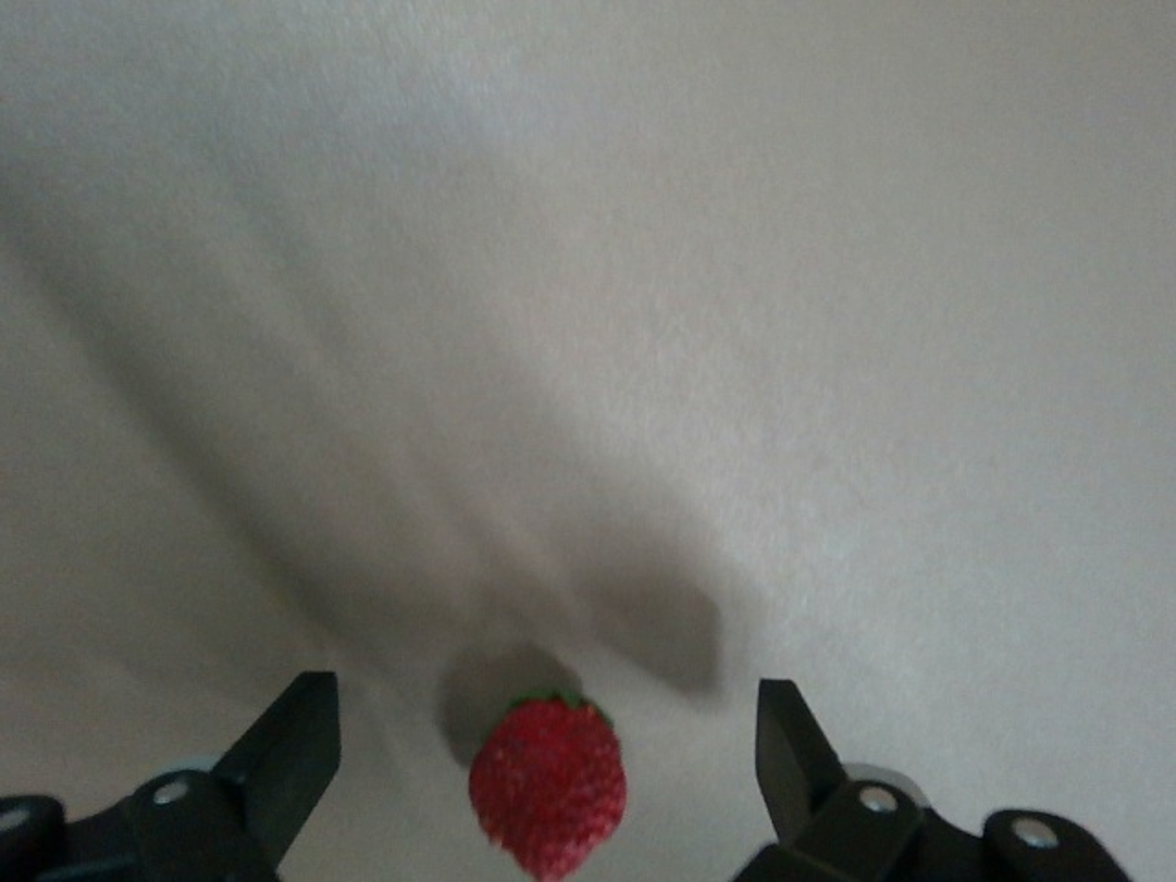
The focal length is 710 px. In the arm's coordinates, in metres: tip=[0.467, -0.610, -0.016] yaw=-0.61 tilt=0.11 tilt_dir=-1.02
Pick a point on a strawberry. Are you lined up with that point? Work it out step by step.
Strawberry: at (544, 772)
Going straight down, the gripper lands at: (549, 718)
Offset right in the image ≈ -0.001 m
Offset up in the image ≈ 0.002 m
Image right, in the arm's axes = (cos(yaw), sin(yaw)) = (cos(-0.61), sin(-0.61)) = (0.820, -0.573)
Image up, in the arm's axes = (-sin(yaw), cos(yaw)) = (0.573, 0.820)
Move = offset right × image right + offset up × image up = -0.001 × (0.820, -0.573) + 0.002 × (0.573, 0.820) = (0.000, 0.002) m
Goal = tip + move = (0.467, -0.610) + (0.000, 0.002) = (0.467, -0.608) m
Length of the move = √(0.000² + 0.002²) = 0.002 m
Lined up (within 0.02 m)? 0.002 < 0.02, so yes
